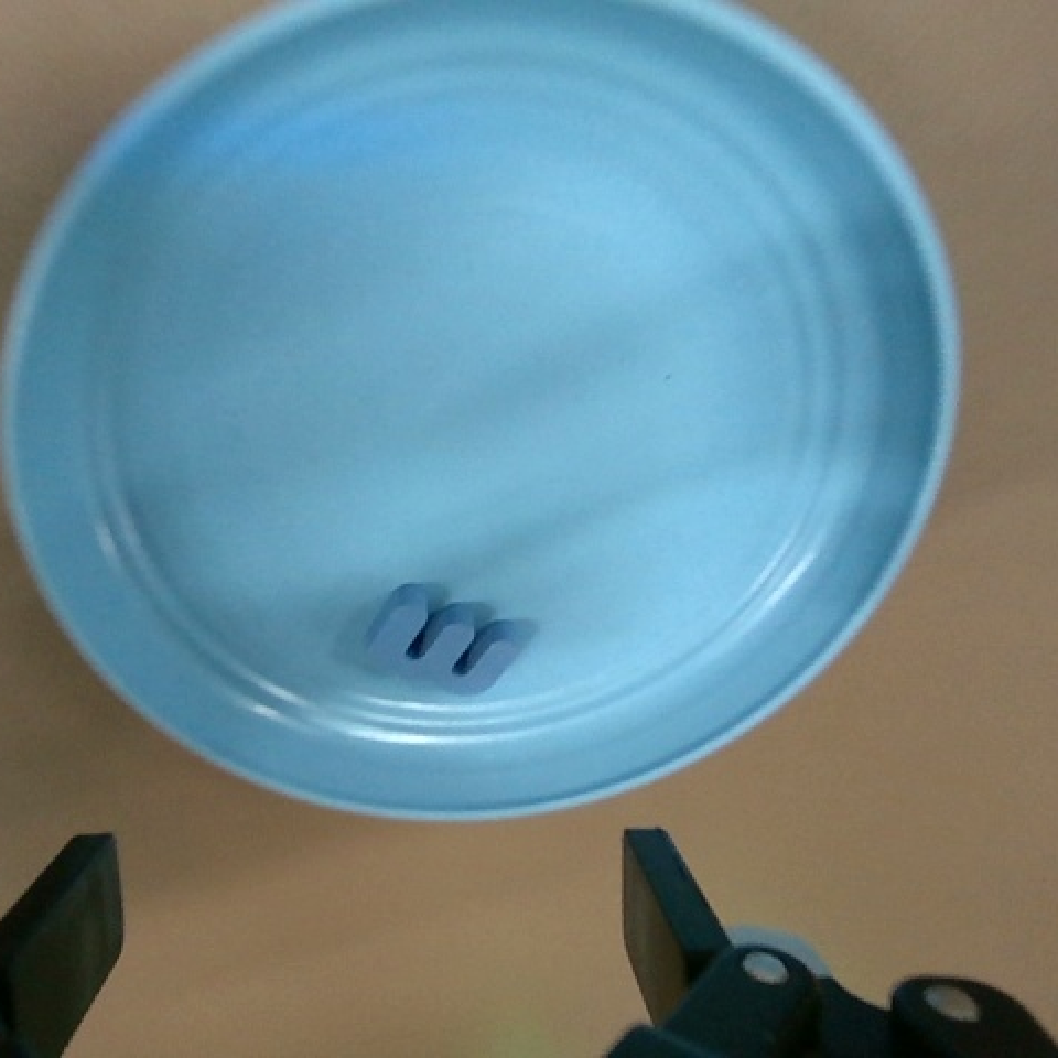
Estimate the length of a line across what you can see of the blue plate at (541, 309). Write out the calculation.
Actual span ≈ 19.1 cm
Edges: (1, 408), (953, 408)
Span in the image = 953 - 1 = 952 px
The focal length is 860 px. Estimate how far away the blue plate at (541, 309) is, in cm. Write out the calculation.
Depth = focal length × actual span / span in the image = 860 × 19.1 / 952 = 17.3 cm
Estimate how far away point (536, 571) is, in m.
0.218
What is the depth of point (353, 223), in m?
0.170
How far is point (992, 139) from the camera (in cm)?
17.2
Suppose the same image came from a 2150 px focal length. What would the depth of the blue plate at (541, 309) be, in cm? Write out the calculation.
Depth = focal length × actual span / span in the image = 2150 × 19.1 / 952 = 43.1 cm
